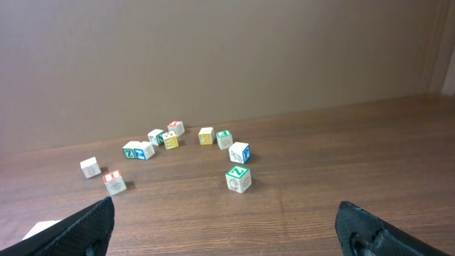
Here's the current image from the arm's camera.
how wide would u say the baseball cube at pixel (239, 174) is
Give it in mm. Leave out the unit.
41
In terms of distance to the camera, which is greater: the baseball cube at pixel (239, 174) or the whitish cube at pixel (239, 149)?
whitish cube
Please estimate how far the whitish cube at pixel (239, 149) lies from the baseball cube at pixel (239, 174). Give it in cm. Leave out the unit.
7.9
